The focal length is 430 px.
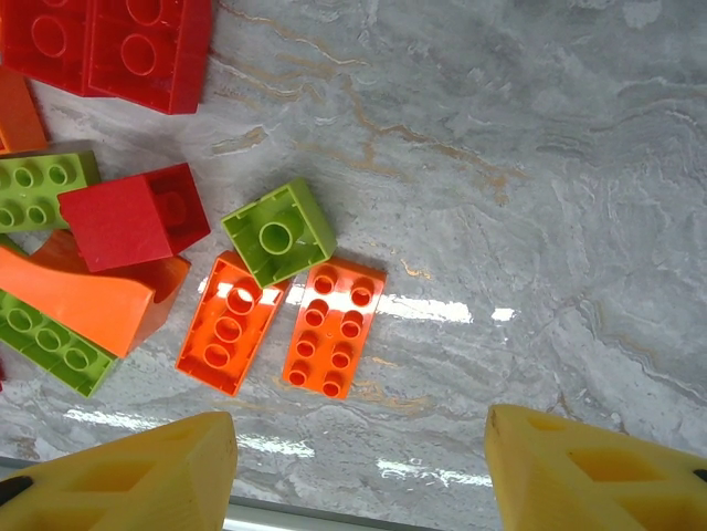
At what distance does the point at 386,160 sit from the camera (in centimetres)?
16.9

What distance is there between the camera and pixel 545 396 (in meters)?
0.195

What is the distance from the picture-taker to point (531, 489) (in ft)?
0.233

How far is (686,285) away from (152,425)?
26.3 centimetres

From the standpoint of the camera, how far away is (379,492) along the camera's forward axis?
9.01 inches

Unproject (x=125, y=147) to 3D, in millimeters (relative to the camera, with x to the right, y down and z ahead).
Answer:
(-97, -50, 181)

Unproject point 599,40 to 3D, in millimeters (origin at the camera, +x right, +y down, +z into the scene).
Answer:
(83, -77, 145)

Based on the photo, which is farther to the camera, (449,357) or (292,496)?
(292,496)

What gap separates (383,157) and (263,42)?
0.062 metres

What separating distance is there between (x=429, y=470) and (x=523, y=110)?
0.174m

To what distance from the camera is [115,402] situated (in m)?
0.232

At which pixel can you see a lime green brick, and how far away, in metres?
(278, 232), 0.168 metres

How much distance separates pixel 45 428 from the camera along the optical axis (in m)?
0.246

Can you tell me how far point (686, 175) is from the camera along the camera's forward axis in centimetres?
15.6

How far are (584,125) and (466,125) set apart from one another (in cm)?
4.2

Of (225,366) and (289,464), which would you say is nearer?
(225,366)

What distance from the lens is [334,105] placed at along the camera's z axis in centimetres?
16.4
